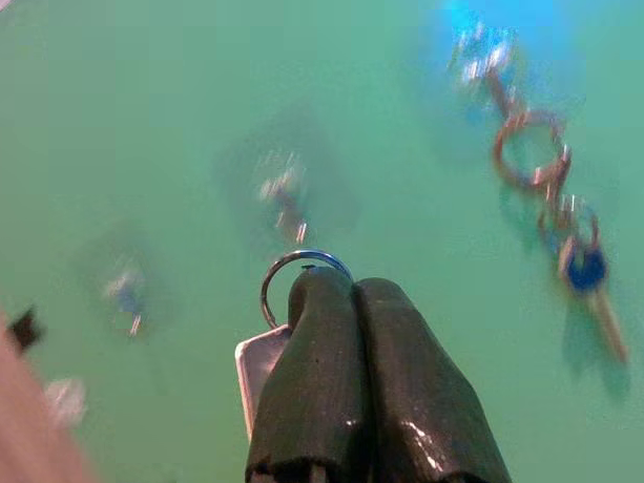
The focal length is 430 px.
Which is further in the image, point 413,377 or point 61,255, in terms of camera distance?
point 61,255

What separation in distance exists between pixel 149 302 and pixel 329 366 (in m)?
0.20

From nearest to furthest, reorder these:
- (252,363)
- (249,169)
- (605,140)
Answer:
(252,363) < (605,140) < (249,169)

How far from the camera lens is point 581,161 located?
17.2 cm

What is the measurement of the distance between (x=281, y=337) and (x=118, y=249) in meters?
0.17

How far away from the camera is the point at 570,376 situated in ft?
0.63

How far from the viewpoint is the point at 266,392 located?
0.06 meters

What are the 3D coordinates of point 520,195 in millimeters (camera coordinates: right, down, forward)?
(84, -19, 181)

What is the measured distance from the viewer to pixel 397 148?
0.633 ft

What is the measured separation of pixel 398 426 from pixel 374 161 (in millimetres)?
151

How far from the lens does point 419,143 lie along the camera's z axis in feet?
0.62

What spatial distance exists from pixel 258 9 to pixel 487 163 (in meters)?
0.12

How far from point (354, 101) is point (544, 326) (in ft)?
0.43

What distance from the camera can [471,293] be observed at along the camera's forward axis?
0.648 feet

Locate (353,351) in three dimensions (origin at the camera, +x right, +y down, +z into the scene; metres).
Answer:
(0.005, 0.017, 0.068)

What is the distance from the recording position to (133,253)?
234mm

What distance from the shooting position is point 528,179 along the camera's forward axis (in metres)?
0.18

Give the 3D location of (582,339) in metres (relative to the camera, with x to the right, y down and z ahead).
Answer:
(0.114, 0.043, 0.186)

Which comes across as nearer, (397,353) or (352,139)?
(397,353)

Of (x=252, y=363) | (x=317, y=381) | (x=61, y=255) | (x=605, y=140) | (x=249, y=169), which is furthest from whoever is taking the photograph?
(x=61, y=255)

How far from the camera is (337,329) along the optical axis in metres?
0.07

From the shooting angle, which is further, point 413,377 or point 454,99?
point 454,99

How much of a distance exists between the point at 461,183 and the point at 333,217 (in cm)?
6.0
